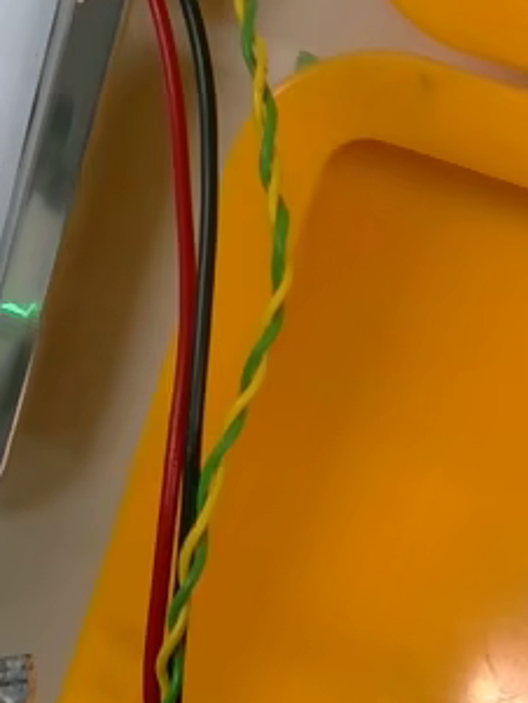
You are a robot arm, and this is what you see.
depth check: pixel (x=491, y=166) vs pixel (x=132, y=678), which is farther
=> Pixel (x=132, y=678).
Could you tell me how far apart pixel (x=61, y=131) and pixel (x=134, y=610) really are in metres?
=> About 0.106 m.
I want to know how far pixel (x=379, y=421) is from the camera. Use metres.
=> About 0.249 m.
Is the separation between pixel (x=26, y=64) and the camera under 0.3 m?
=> Yes.
